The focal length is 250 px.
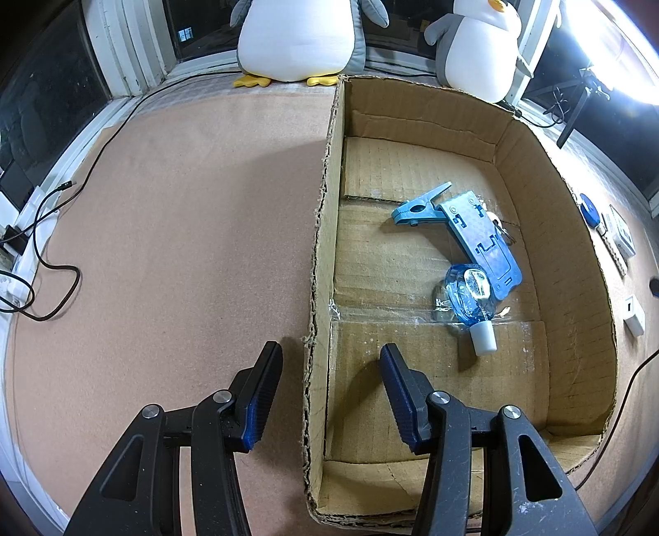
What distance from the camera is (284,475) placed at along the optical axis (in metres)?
0.108

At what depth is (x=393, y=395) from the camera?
0.320ft

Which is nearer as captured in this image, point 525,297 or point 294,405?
point 294,405

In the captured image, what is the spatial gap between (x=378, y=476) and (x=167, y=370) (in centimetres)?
13.7

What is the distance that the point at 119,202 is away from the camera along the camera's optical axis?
17.9cm

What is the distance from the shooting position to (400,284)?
0.149 metres

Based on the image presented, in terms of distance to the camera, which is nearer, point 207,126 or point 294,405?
point 294,405

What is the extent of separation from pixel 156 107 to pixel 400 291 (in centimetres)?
44.9

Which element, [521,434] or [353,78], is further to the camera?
[353,78]

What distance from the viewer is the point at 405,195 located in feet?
0.573

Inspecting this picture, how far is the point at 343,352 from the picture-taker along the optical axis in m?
0.131

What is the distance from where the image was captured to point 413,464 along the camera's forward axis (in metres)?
0.105

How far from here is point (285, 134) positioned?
8.29 inches

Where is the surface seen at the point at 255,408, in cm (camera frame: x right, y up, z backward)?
(-2.6, -4.4, -7.6)

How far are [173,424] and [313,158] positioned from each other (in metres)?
0.205

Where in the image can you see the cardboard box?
[556,231]

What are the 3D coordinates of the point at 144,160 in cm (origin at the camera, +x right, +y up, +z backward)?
(-21.0, 13.5, -20.4)

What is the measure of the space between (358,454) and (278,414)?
4.9 cm
